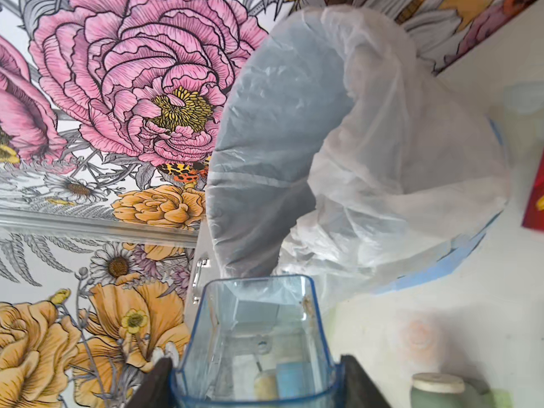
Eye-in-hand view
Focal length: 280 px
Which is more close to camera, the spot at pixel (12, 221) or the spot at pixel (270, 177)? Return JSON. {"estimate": "spot at pixel (270, 177)"}
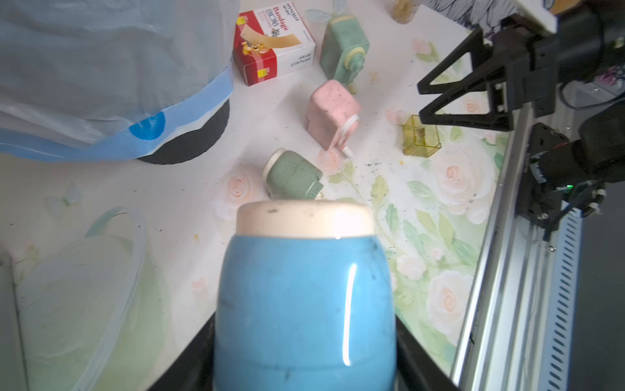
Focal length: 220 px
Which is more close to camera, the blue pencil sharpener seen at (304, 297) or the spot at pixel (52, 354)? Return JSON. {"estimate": "blue pencil sharpener seen at (304, 297)"}
